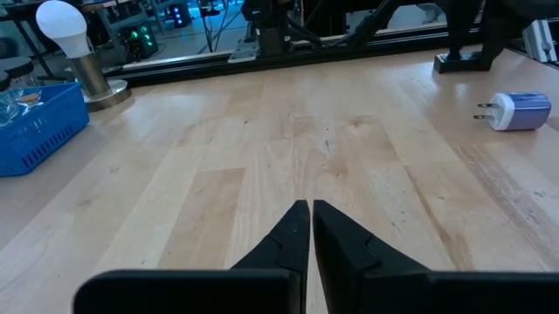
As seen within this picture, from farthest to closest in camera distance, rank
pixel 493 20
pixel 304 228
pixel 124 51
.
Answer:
pixel 124 51
pixel 493 20
pixel 304 228

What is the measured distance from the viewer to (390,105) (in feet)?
1.080

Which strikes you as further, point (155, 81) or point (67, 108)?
point (155, 81)

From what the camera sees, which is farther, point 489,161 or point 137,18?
point 137,18

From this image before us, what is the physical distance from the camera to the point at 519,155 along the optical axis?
229 millimetres

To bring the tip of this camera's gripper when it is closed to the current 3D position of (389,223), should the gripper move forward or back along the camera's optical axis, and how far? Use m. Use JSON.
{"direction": "forward", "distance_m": 0.083}

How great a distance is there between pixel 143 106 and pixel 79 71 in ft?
0.388

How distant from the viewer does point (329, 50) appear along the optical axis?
1.545 feet

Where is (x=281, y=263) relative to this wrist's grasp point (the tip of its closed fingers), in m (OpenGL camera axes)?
(-0.010, -0.003, 0.049)

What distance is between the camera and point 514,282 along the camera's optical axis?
34 mm

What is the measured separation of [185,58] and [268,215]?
18.04 inches

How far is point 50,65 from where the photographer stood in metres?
3.370

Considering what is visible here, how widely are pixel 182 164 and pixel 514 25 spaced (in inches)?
15.61

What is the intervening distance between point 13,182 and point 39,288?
0.183 m

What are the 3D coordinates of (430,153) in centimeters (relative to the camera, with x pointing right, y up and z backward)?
(13.0, 0.6, -24.7)

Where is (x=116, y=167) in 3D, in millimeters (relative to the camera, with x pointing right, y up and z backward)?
(-177, -7, -302)

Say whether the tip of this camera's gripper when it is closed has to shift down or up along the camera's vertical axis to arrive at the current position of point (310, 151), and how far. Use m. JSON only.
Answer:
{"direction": "up", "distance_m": 0.028}

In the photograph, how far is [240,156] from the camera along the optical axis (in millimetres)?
285

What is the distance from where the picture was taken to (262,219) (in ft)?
0.696

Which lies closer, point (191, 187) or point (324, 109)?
point (191, 187)

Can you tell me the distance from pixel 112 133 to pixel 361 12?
0.722 meters

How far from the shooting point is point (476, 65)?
36.8 cm

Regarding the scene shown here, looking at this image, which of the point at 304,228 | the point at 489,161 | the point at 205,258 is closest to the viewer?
the point at 304,228

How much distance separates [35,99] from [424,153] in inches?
17.20

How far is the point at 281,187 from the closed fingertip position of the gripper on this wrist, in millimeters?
129

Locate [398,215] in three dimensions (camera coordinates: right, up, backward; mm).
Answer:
(82, -39, -197)

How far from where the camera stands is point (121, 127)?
0.382 m
